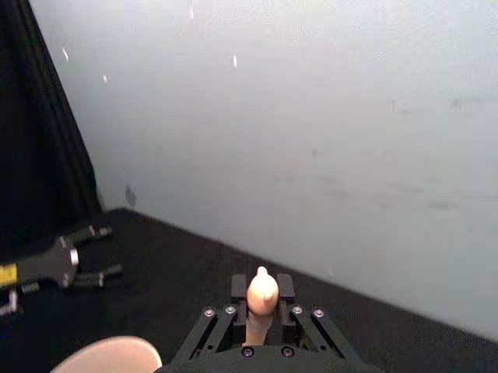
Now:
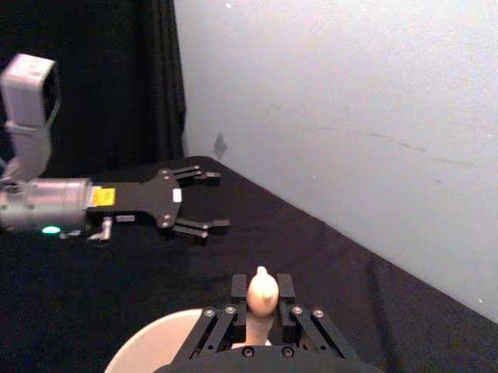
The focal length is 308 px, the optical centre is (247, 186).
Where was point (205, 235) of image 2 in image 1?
[101, 283]
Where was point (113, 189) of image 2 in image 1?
[14, 266]
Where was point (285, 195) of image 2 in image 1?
[190, 227]
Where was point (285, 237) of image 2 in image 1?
[189, 264]
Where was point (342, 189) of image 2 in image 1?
[227, 213]
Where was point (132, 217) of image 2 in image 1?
[36, 285]
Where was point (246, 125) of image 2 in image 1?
[145, 175]
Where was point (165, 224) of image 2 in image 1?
[65, 283]
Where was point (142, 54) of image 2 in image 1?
[37, 128]
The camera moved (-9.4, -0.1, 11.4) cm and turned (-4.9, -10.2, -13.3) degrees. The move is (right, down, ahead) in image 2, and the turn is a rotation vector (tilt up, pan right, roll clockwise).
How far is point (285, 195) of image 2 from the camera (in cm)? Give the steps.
In image 1: (190, 227)
Lens distortion: small
Without the rotation = (190, 227) rotated by (4.9, 10.2, 13.3) degrees = (241, 193)
Shift in x = 241 - 285 = -44 px
Pixels from centre = 241 - 247 = -6 px
Depth = (focal length * move right - pixels from centre * move ahead) / shift = (308 * (-9.4) - (-6) * 11.4) / (-44) = (-2895.2 - (-68.4)) / (-44) = -2826.8 / (-44) = 64.2 cm
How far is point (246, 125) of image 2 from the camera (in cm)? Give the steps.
In image 1: (145, 175)
Lens distortion: small
Without the rotation = (145, 175) rotated by (4.9, 10.2, 13.3) degrees = (210, 133)
Shift in x = 210 - 246 = -36 px
Pixels from centre = 210 - 247 = -37 px
Depth = (focal length * move right - pixels from centre * move ahead) / shift = (308 * (-9.4) - (-37) * 11.4) / (-36) = (-2895.2 - (-421.8)) / (-36) = -2473.4 / (-36) = 68.7 cm
